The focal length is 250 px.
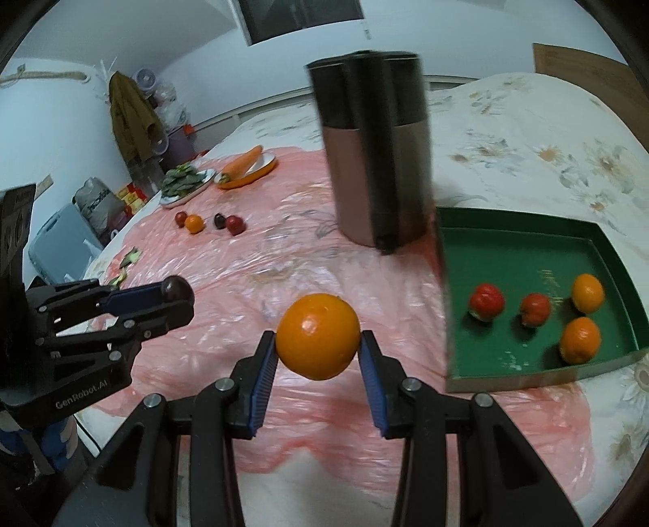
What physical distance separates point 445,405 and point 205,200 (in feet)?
1.95

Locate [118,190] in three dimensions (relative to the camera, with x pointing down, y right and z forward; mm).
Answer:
(-670, -1639, 1480)

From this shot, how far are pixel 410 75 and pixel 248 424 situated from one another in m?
0.28

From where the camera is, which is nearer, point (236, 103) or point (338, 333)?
point (338, 333)

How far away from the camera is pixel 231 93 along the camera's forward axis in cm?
165.4

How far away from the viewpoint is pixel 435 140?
50.7 cm

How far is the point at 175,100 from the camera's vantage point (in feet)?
5.41

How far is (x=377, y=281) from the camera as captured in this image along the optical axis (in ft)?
0.85

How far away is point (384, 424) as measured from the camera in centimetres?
6.6

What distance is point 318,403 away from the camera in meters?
0.17

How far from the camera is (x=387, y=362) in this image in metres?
0.09

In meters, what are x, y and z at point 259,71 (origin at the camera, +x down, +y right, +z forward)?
(-1.629, -0.474, 1.497)

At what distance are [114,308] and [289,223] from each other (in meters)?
0.28

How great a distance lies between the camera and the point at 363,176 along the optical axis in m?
0.26

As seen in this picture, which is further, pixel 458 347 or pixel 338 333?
pixel 458 347

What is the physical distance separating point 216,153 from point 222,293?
31.70 inches

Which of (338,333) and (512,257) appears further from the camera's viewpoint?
(512,257)

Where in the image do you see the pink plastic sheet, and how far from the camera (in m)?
(251, 284), 0.292 m
